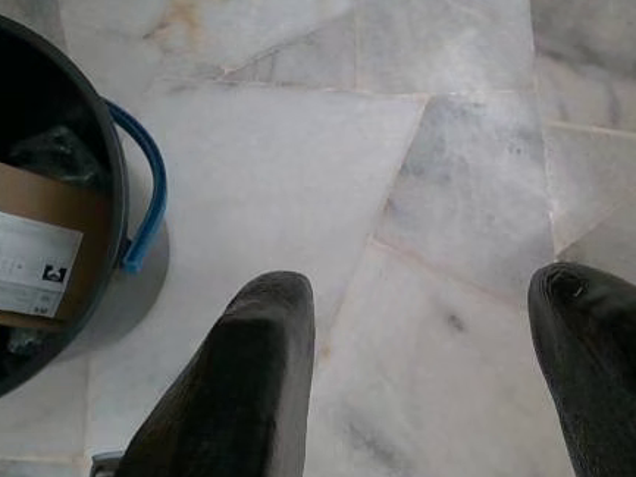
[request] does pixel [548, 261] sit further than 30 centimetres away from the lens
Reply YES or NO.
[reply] YES.
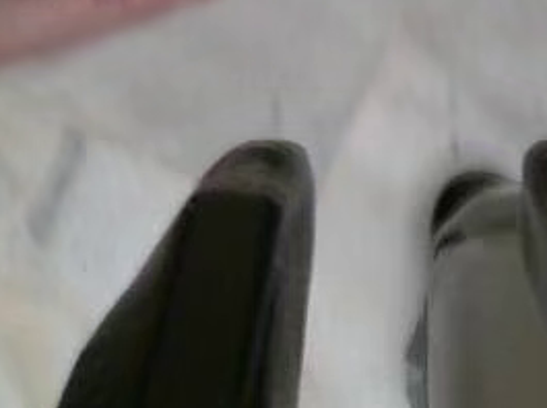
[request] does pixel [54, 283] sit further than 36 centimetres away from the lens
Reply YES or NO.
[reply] YES.
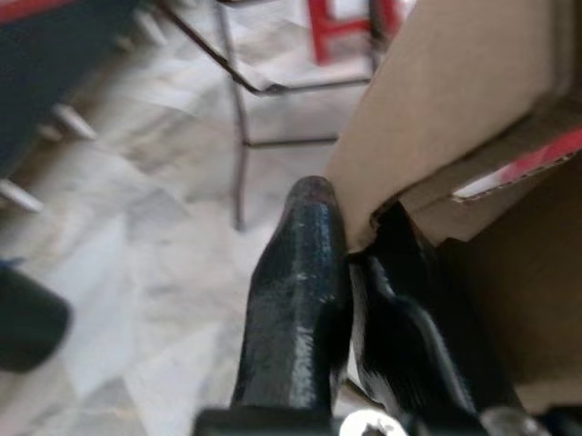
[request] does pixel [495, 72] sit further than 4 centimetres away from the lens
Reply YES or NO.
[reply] YES.
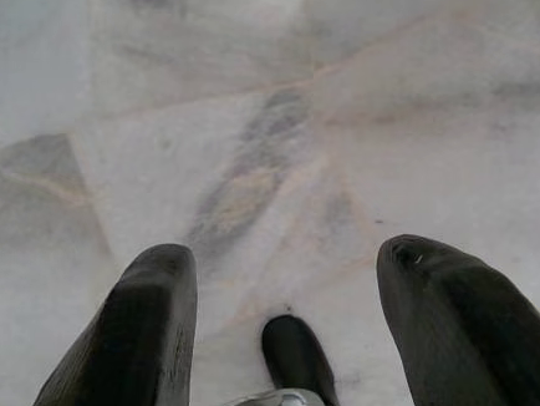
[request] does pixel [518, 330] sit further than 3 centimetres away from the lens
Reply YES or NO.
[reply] YES.
